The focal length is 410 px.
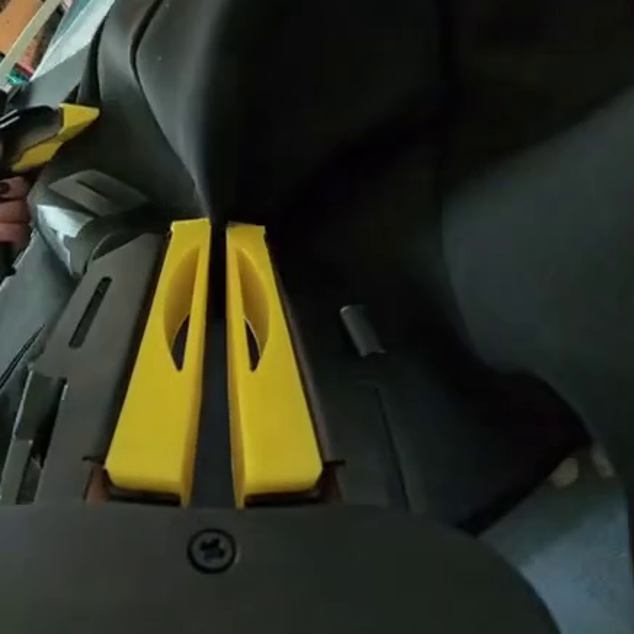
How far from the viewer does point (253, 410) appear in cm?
7.3

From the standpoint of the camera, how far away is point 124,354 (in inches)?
2.91

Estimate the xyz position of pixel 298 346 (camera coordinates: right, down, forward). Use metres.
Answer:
(-0.004, 0.006, 0.085)

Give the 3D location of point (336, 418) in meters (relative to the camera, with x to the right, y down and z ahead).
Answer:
(0.004, 0.018, 0.075)

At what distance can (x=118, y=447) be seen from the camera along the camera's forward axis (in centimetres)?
6.2

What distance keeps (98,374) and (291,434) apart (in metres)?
0.04

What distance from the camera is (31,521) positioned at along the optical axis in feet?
0.14

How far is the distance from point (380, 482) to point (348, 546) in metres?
0.02

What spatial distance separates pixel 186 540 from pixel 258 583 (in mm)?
11

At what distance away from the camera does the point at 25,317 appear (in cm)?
28.9

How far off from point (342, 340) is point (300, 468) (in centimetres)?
3.0

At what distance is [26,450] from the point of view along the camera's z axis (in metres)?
0.06

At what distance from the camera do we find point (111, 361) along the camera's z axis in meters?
0.07

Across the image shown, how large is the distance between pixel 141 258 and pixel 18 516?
2.62 inches

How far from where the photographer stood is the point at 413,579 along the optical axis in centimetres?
5.2

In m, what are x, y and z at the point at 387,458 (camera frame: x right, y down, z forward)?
(0.013, 0.025, 0.072)

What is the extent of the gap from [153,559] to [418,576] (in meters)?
0.04

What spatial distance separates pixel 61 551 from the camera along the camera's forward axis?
43mm
